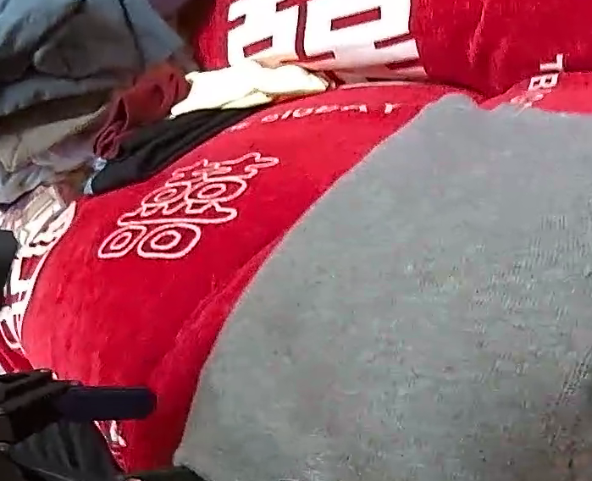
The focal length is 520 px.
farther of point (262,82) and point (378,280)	point (262,82)
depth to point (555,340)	11.9 cm
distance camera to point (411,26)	58.8 cm
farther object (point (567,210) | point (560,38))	point (560,38)
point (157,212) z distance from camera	53.6 cm
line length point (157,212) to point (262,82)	31.0 cm
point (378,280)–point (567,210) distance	7.3 cm
